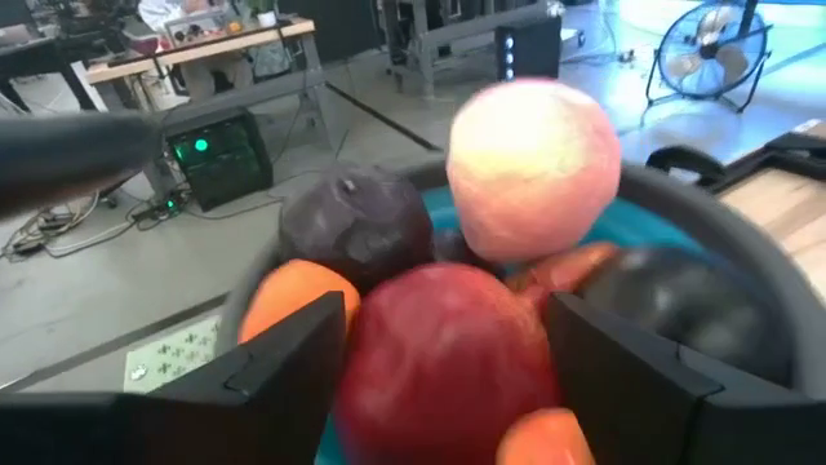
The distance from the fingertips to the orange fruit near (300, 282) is 5.6 centimeters.
